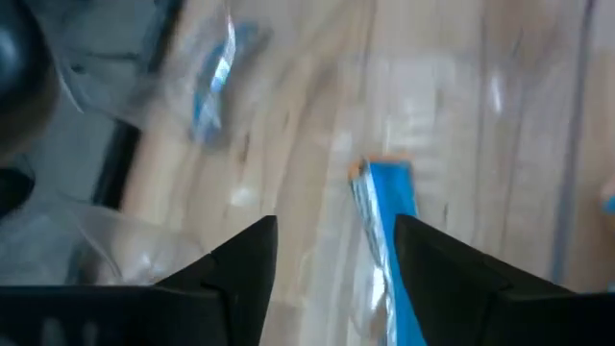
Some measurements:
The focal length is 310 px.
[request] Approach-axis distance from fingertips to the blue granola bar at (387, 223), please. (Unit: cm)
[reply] Approximately 7.2 centimeters.
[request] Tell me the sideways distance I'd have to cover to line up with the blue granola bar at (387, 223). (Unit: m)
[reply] Right: 0.036 meters.
